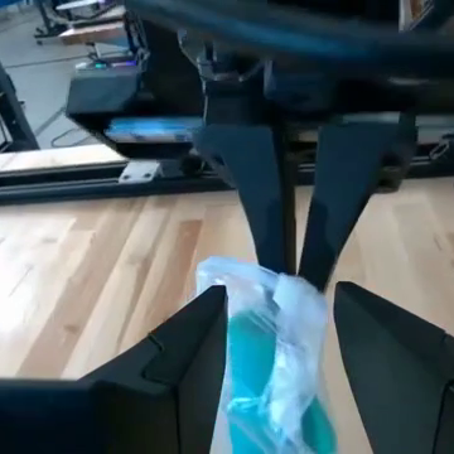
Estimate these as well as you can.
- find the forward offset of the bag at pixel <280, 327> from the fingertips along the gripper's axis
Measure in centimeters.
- 1.8 cm.
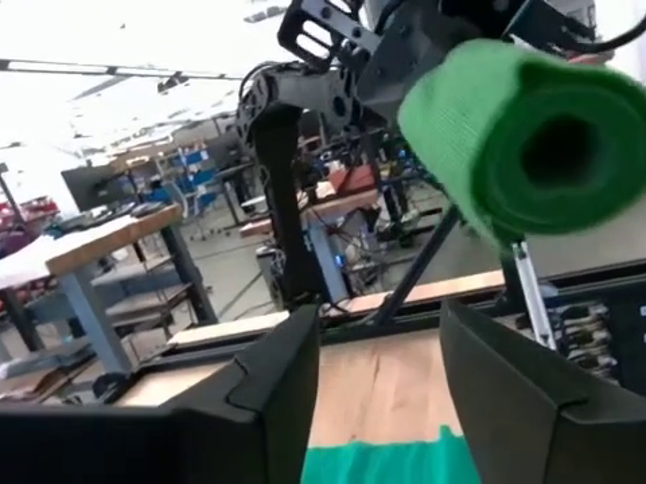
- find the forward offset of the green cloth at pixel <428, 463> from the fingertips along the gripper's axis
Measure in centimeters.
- 24.3 cm.
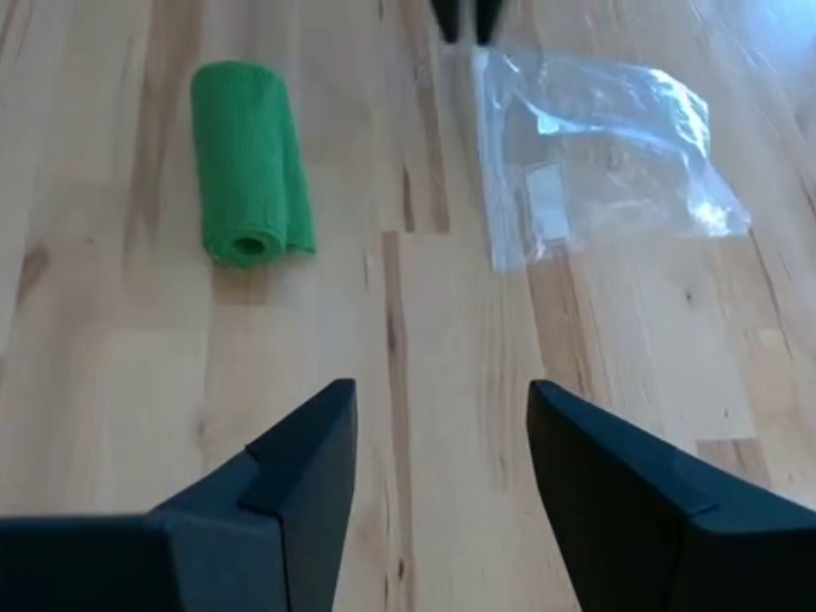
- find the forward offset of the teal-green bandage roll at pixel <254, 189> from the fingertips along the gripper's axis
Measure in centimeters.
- 17.1 cm.
